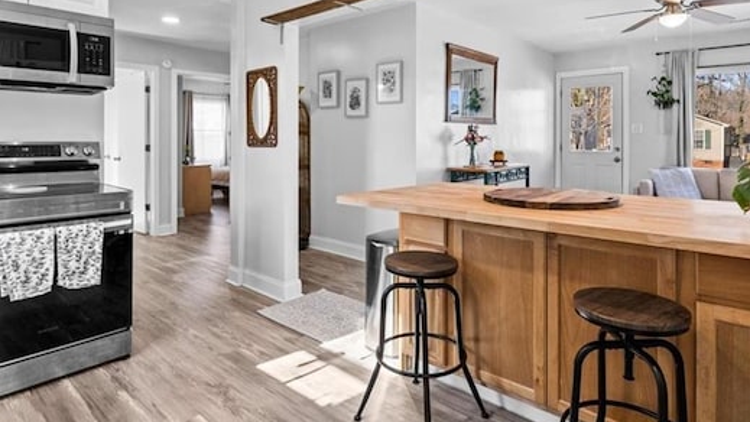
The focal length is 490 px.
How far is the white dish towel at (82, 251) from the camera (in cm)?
242.8
